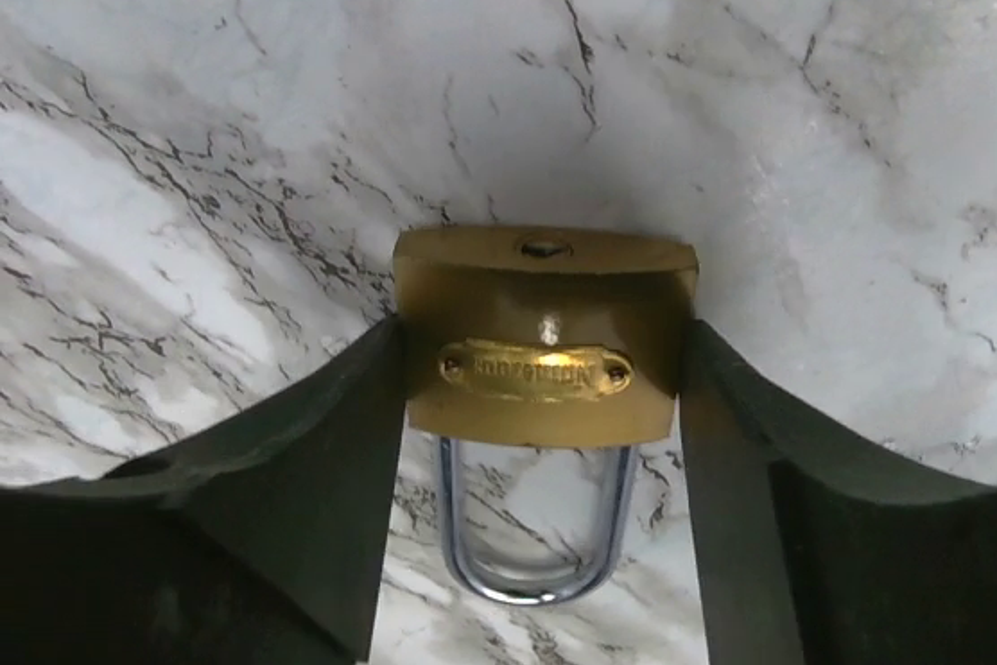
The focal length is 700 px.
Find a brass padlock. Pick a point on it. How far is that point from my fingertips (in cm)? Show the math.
Where the fingertips would meet: pixel (548, 339), depth ≈ 14.9 cm
Brass padlock: pixel (547, 332), depth ≈ 12.7 cm
Forward = object depth - fingertip depth = 12.7 - 14.9 = -2.2 cm
Right of the fingertips ≈ 0.1 cm
Down from the fingertips ≈ -0.4 cm
Distance = √(forward² + right² + down²) = √((-2.2)² + 0.1² + (-0.4)²) = 2.2 cm
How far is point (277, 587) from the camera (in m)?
0.08
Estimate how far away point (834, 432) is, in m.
0.09
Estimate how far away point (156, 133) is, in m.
0.13
